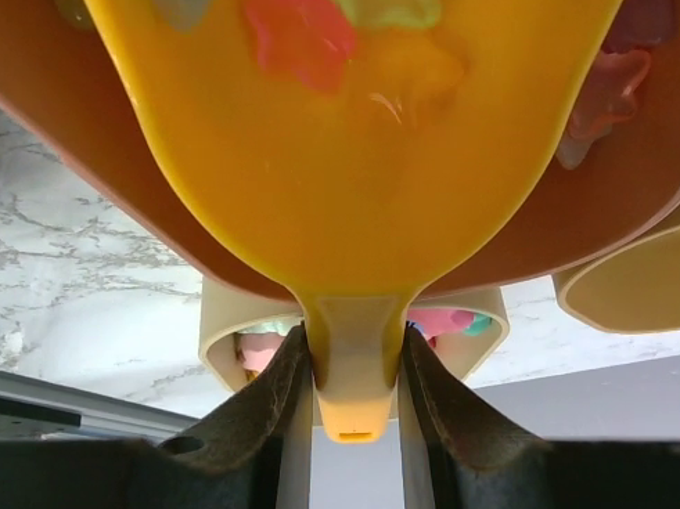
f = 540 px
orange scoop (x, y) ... (x=341, y=162)
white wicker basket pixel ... No white wicker basket visible
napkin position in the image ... Not found
